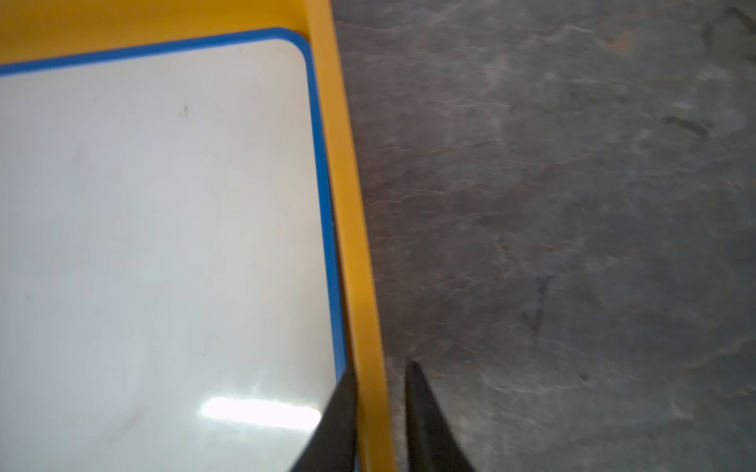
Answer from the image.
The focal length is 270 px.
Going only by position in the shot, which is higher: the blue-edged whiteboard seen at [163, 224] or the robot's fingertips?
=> the blue-edged whiteboard seen at [163, 224]
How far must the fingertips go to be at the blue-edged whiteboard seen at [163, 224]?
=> 0.141 meters
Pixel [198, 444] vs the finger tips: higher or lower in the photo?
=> lower
